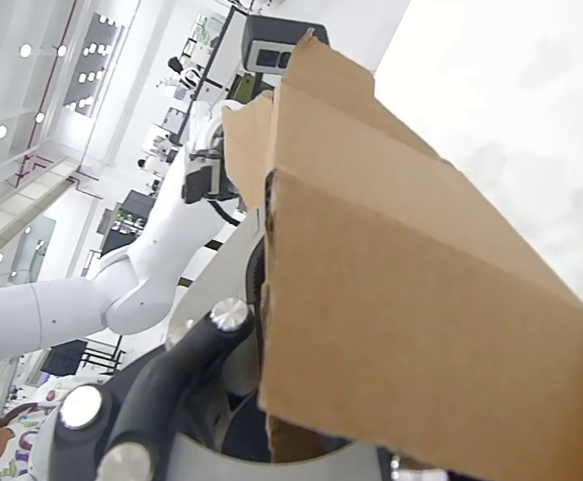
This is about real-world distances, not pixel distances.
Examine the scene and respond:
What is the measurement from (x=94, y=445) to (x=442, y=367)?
0.059m

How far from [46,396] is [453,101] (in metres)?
1.025

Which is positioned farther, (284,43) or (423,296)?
(284,43)

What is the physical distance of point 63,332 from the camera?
0.527 meters

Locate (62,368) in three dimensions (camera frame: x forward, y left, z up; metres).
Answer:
(4.177, 2.429, -1.348)

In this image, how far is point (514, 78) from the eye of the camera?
354 millimetres

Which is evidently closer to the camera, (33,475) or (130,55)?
(33,475)

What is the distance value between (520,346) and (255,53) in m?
0.280

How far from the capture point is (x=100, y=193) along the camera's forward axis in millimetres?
6052

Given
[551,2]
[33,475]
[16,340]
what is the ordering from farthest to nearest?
[33,475] → [16,340] → [551,2]

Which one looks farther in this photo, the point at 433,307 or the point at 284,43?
the point at 284,43

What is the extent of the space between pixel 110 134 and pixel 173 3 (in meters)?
2.300

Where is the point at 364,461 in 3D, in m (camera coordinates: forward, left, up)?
(0.063, -0.011, -0.034)

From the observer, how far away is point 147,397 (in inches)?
2.77

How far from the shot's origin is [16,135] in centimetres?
588.8

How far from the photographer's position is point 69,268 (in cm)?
588.7

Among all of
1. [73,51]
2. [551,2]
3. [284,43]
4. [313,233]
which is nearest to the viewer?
[313,233]

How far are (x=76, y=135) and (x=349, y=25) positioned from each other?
5328 millimetres

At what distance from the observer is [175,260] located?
549mm

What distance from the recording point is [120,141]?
6.026 metres

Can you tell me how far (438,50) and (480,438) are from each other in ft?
1.727

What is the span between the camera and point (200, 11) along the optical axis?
18.856 ft

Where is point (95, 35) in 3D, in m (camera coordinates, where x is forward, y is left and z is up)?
(5.803, 3.141, 3.267)
